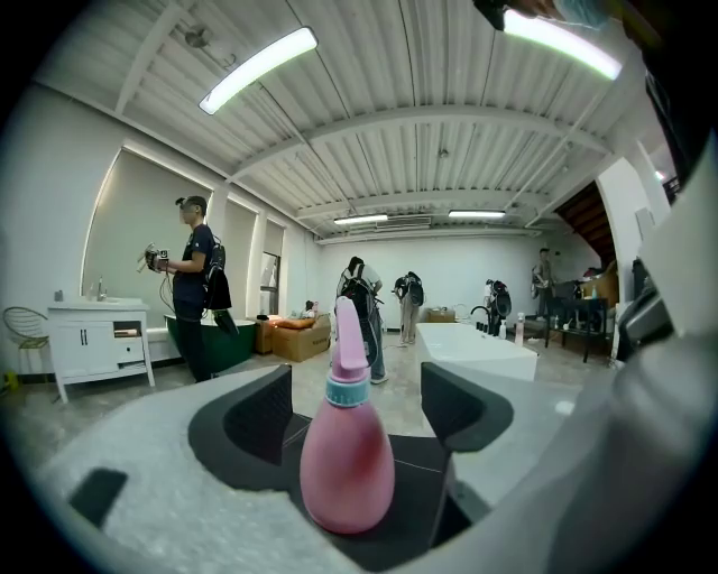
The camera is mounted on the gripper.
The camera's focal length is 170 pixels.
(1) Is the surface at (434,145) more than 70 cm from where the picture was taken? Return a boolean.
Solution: True
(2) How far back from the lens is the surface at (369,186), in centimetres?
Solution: Approximately 290.9 cm.
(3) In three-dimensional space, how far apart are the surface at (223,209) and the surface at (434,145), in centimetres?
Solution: Approximately 334.7 cm.
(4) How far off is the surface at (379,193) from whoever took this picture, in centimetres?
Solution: Approximately 312.5 cm.
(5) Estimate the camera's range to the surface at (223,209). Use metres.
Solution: Approximately 2.205 m.
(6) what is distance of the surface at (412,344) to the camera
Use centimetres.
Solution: Approximately 315.4 cm.
